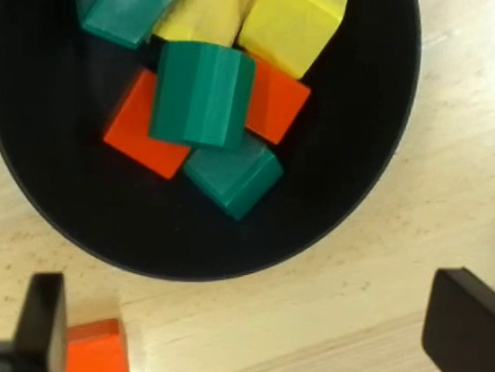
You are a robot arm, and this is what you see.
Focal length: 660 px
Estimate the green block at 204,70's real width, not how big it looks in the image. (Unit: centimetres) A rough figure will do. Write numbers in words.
four centimetres

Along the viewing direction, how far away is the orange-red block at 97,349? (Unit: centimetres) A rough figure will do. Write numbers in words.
thirty-four centimetres

